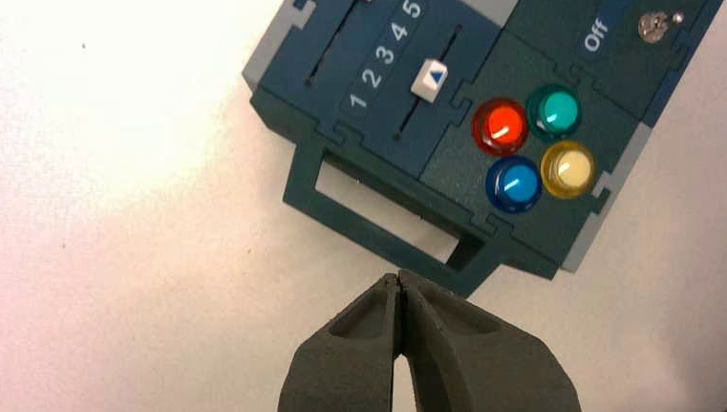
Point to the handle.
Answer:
(378, 221)

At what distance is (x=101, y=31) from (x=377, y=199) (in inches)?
8.97

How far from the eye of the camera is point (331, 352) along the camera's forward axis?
0.081 m

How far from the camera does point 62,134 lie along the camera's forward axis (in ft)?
0.956

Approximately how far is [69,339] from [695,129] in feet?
1.696

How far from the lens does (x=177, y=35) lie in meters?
0.299

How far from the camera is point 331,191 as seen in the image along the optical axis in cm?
31.3

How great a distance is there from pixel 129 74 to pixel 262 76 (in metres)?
0.135

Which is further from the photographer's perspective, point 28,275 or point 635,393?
point 635,393

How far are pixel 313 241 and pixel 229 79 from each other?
0.434 ft

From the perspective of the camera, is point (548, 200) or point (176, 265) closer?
point (548, 200)

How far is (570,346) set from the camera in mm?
332

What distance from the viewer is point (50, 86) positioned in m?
0.291

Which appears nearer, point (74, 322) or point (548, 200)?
point (548, 200)

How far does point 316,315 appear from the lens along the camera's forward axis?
311 millimetres

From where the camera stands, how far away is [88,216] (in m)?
0.293

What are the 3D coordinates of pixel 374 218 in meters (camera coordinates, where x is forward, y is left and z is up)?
(0.316, -0.009, -0.010)

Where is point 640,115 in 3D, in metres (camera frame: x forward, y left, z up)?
(0.245, -0.166, 0.054)
